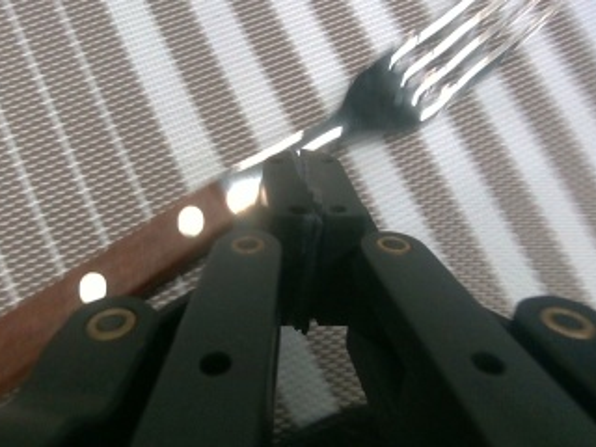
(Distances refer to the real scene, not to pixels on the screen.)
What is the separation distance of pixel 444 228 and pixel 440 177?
1.4 centimetres

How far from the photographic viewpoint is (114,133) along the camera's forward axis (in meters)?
0.104

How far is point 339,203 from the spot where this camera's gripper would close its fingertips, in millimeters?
25

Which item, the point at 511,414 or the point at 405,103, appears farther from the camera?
the point at 405,103

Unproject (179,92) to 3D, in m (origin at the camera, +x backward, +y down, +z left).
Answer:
(-0.109, -0.036, 0.032)

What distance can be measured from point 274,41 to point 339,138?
34mm

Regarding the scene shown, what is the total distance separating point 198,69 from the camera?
111 millimetres

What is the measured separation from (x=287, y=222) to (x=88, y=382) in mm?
45

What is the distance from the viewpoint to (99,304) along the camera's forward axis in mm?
65

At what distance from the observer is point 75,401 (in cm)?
4.9

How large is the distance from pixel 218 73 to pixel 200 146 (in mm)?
22

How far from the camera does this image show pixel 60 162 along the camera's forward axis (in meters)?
0.100

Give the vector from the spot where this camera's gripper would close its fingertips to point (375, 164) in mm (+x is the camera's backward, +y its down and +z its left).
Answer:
(-7, -12, -24)

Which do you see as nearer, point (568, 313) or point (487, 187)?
point (568, 313)

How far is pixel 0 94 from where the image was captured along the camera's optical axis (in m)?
0.100

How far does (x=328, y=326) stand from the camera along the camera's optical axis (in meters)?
0.103

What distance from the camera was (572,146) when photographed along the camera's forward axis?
0.127 m

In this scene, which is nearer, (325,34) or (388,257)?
(388,257)

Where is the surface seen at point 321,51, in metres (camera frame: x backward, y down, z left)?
(-0.118, -0.050, -0.007)

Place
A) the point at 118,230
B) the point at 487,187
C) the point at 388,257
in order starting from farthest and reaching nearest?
the point at 487,187, the point at 118,230, the point at 388,257

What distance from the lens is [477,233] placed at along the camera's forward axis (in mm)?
117

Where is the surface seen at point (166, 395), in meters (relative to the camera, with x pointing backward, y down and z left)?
(-0.048, 0.021, 0.016)

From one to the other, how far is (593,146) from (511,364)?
105mm

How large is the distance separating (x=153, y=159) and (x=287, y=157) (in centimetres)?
3.5

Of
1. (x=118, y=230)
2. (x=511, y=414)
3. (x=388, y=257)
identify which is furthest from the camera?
(x=118, y=230)

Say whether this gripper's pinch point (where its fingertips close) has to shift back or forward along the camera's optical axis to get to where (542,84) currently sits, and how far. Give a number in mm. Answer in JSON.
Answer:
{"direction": "forward", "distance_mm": 22}

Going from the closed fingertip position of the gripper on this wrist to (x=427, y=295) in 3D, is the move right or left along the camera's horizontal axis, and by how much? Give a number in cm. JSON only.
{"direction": "right", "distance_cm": 2.4}
